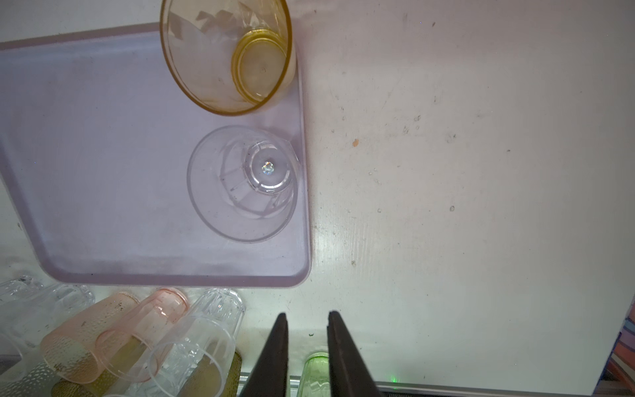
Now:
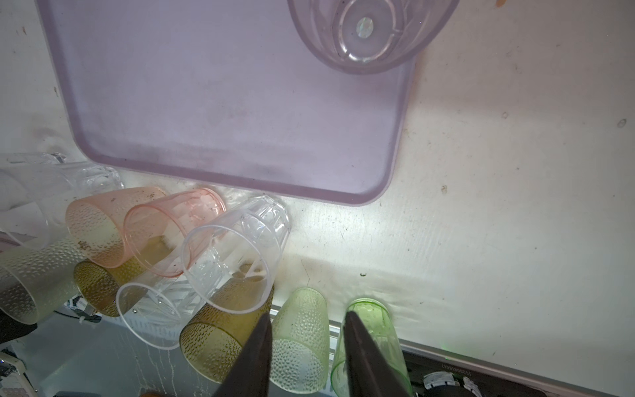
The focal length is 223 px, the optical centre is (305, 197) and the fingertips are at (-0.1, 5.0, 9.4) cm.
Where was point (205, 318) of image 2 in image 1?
out of view
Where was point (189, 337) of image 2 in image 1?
out of view
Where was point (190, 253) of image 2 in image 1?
[157, 360]
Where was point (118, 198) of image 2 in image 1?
[88, 319]
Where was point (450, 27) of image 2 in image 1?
[328, 160]
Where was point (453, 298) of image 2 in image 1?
[382, 341]
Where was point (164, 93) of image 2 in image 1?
[120, 220]
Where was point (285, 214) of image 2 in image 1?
[238, 298]
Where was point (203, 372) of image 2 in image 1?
out of view
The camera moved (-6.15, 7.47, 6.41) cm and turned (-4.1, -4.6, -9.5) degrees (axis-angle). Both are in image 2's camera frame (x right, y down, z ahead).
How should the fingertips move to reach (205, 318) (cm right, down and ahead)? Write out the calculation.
Match in image 1: out of view, so can't triangulate
Estimated depth ≈ 20.9 cm
Right of the camera ≈ -9.3 cm
Down from the camera ≈ 10.6 cm
From the fingertips = (right, down, depth) − fingertips = (-9.3, 10.6, 20.9) − (-0.1, 5.0, 9.4) = (-9.2, 5.6, 11.5) cm
Between the fingers? no
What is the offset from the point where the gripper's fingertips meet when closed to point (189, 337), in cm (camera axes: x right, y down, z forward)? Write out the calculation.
Match in image 1: out of view, so can't triangulate
Estimated depth ≈ 21.9 cm
Right of the camera ≈ -11.3 cm
Down from the camera ≈ 12.9 cm
From the fingertips = (right, down, depth) − fingertips = (-11.3, 12.9, 21.9) − (-0.1, 5.0, 9.4) = (-11.2, 7.9, 12.5) cm
Between the fingers? no
